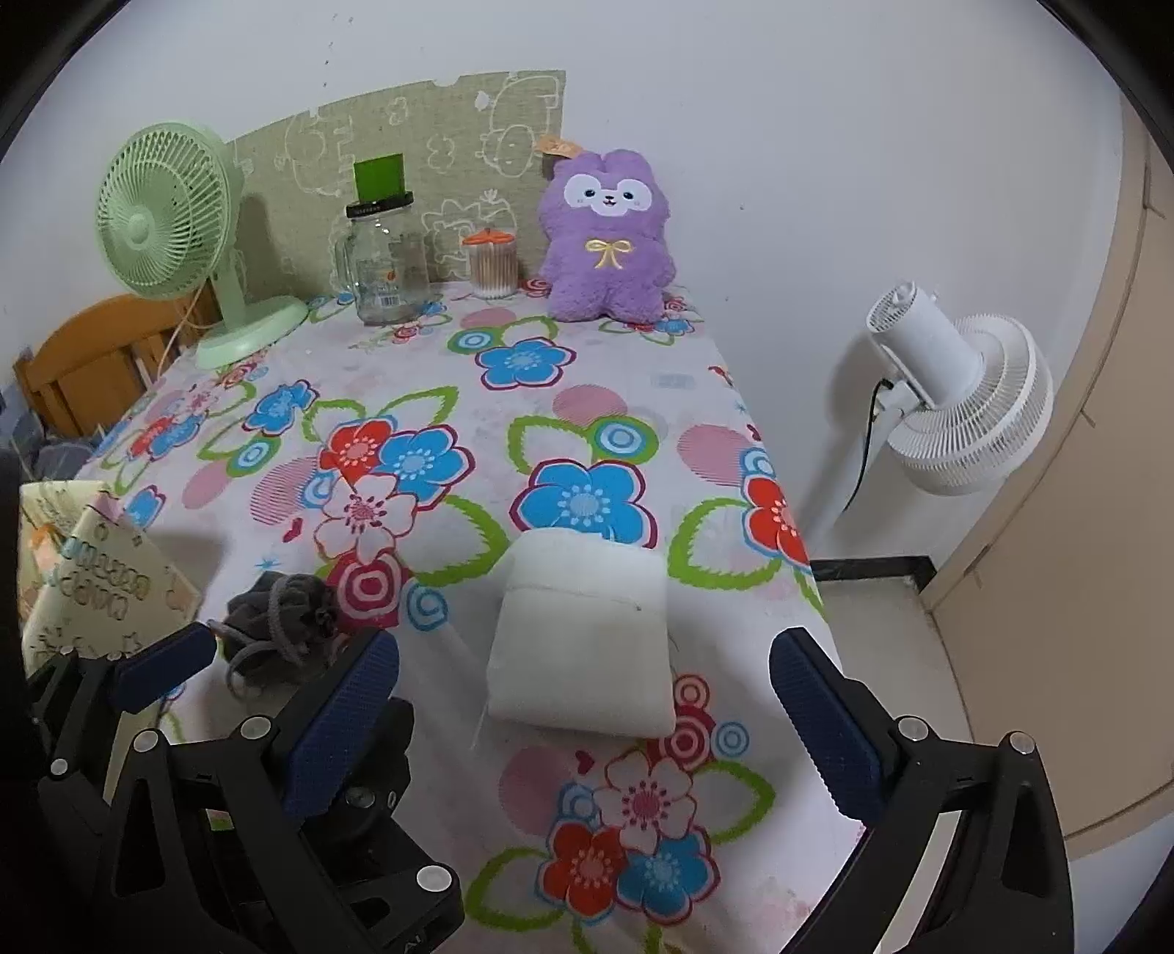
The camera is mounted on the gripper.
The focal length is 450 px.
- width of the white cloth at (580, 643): 6.9cm
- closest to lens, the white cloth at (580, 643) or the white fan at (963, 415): the white cloth
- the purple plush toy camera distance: 37.6cm
